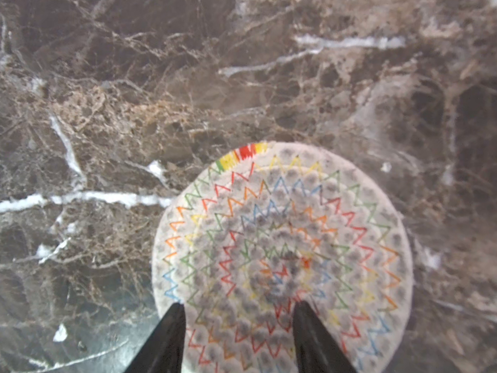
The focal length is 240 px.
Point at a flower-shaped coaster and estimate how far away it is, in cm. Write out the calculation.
Pixel: (283, 229)
Edges: (152, 266), (411, 267)
Span in pixels = sqrt((411 - 152)**2 + (267 - 266)**2) = 259 px
Physical span ~ 11.0 cm
Depth = focal length * physical span / span in pixels = 240 * 11.0 / 259 = 10.2 cm
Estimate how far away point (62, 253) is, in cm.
12.0
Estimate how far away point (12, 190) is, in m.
0.126
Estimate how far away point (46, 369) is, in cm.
11.8
